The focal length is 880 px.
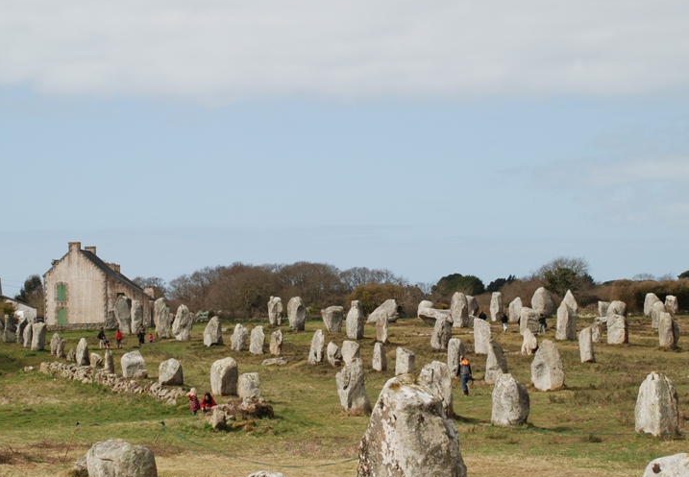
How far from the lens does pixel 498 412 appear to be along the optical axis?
19522mm

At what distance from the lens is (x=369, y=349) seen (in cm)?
3777

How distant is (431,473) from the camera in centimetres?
865

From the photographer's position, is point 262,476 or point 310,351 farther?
point 310,351

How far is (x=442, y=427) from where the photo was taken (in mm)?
8793

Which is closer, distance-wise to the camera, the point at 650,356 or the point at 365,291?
the point at 650,356

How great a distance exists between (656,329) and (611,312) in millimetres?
2345

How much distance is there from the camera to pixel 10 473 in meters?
13.0

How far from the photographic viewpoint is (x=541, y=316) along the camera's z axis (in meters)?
42.7

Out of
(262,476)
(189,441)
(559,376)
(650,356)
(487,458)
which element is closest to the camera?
(262,476)

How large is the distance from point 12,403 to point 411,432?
67.2 feet

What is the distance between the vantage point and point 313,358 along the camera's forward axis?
1355 inches

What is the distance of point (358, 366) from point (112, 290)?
43.4 meters

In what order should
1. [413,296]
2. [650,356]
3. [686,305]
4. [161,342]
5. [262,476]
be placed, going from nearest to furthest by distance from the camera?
[262,476] < [650,356] < [161,342] < [686,305] < [413,296]

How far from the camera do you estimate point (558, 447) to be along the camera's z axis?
16.5 meters

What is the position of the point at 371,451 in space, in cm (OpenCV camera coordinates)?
(27, 217, 897)

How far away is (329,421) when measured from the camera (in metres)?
21.0

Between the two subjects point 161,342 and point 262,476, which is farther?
point 161,342

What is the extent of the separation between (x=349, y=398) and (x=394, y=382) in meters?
13.2

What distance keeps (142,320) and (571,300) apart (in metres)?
24.8

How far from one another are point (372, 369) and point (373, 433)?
76.4 feet

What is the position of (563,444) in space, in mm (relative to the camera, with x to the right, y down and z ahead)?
(4205, 3966, 16888)

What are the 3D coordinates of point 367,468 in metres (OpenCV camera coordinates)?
(0.24, 2.35, 8.99)
